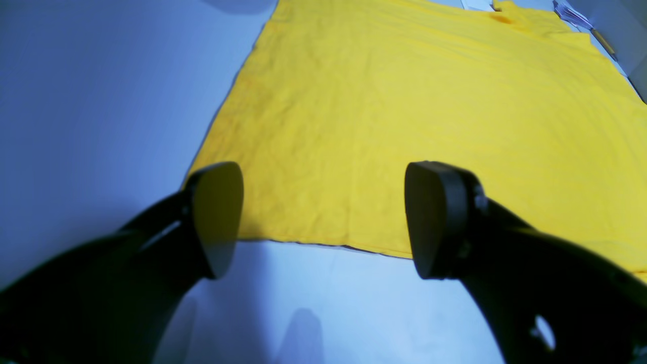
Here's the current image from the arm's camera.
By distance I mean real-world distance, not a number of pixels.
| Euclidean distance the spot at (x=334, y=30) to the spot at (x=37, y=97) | 30.7 cm. |
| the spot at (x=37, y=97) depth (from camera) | 23.1 cm. |
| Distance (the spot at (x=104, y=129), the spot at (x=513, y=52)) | 48.7 cm. |
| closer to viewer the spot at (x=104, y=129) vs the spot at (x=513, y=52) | The spot at (x=104, y=129). |
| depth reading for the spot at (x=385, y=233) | 20.6 cm. |
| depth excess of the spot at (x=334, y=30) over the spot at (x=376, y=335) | 17.6 cm. |
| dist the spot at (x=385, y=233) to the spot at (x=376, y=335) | 6.9 cm. |
